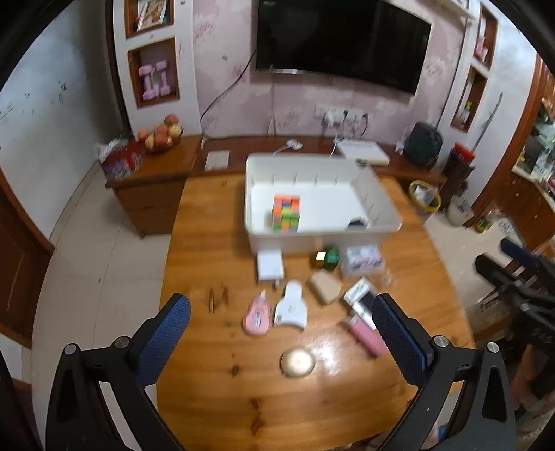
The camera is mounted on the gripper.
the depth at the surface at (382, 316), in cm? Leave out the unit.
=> 9.0
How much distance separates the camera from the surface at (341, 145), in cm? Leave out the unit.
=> 124.0
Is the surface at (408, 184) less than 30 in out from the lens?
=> No
